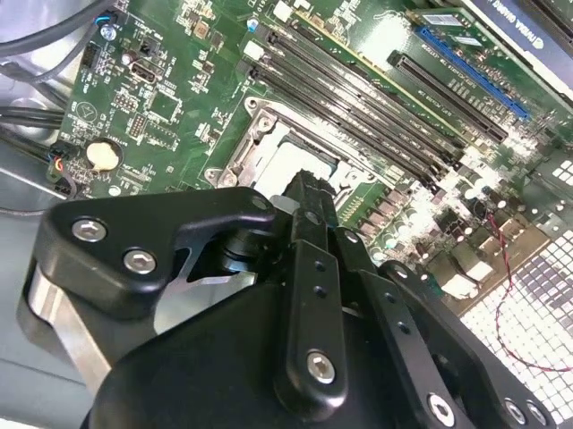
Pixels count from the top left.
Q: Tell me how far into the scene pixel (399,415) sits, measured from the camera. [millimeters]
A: 64 mm
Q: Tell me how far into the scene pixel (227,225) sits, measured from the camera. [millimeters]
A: 99 mm
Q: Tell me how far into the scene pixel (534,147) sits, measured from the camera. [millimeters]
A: 239 mm
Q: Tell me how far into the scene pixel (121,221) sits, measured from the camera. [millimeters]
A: 76 mm
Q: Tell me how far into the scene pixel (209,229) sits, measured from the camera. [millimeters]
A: 93 mm
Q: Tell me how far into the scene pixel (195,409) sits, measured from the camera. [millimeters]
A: 53 mm
